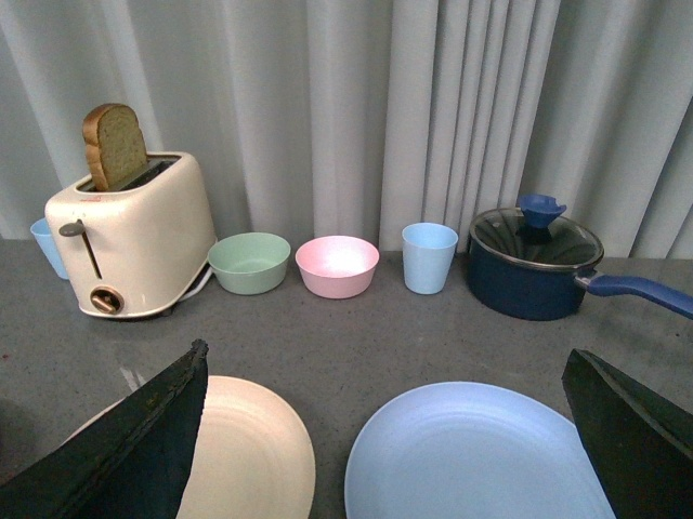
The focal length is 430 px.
**How far must the jaws travel forward to reach the level of the cream plate at column 250, row 455, in mm? A rough figure will do. Tell me briefly.**
Approximately 165 mm.

**Does the cream plate at column 250, row 455 lie on the left-hand or right-hand side of the gripper? Tell me briefly.**
left

**How far are you from the light blue plate at column 478, row 455? Measure from the fingertips. (in mm) A rough figure will do. Tell me briefly.**
Something like 336 mm.

